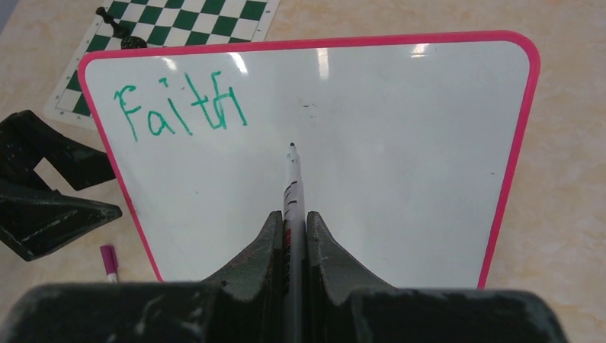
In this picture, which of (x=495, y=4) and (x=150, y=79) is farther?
(x=495, y=4)

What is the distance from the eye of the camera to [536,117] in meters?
0.400

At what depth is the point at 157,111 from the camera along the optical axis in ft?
0.921

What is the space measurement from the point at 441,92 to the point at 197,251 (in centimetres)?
28.4

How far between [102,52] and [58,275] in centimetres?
35.6

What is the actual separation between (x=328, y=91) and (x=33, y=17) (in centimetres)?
70.3

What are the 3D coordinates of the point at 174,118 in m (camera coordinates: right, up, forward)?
(-0.109, 0.045, 0.280)

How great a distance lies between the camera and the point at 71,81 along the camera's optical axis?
563 mm

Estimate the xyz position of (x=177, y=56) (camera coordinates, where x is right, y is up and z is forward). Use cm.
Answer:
(-9.6, 8.8, 25.3)

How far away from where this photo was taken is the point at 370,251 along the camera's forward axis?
12.16 inches

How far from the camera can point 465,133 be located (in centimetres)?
23.3

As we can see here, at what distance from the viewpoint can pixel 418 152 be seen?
251mm

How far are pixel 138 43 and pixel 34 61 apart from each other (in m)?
0.233

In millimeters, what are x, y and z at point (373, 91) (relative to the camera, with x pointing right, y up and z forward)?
(51, 57, 234)

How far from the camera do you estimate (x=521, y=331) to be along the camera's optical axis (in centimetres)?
3.1

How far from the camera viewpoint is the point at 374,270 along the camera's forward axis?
314mm

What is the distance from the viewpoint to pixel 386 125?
24.6 cm

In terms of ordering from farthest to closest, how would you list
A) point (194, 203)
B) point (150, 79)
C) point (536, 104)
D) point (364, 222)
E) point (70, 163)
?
point (536, 104), point (70, 163), point (194, 203), point (364, 222), point (150, 79)

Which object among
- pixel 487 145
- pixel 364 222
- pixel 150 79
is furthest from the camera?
pixel 364 222

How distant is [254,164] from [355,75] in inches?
4.53

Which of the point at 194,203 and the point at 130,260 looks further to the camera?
the point at 130,260

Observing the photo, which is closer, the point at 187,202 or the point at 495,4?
the point at 187,202

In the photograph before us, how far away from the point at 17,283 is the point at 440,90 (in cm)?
59.4
